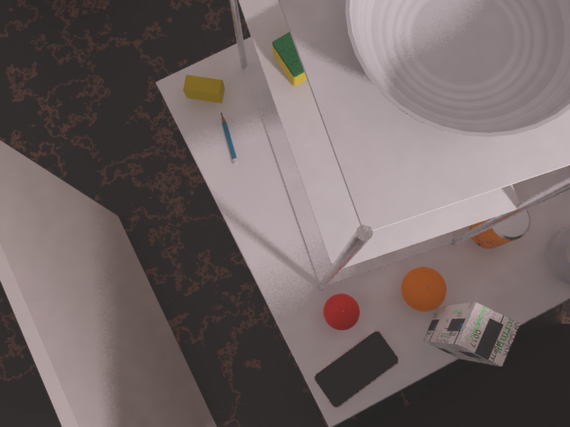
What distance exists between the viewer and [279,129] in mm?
1121

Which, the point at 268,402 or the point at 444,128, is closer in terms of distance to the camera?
the point at 444,128

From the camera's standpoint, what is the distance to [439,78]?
0.466m

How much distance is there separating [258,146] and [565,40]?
715 mm

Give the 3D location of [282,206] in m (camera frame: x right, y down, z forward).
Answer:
(-0.005, -0.014, 1.100)

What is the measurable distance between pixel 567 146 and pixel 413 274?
580mm

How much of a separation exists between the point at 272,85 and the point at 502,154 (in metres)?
0.411

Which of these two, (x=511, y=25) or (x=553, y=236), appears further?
(x=553, y=236)

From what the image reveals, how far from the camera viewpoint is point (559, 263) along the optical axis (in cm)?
104.2

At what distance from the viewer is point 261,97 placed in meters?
1.132

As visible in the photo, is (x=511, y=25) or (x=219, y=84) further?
(x=219, y=84)

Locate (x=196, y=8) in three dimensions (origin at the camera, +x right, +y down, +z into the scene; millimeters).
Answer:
(-292, -677, 1970)

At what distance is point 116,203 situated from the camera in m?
1.849

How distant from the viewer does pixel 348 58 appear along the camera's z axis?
1.555 ft

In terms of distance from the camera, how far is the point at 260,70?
1143 mm

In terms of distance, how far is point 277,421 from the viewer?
1726mm

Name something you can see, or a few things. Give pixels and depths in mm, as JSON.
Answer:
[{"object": "phone", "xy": [355, 368], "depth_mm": 1037}, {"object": "box", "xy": [472, 333], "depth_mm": 839}]

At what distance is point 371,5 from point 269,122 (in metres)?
0.668
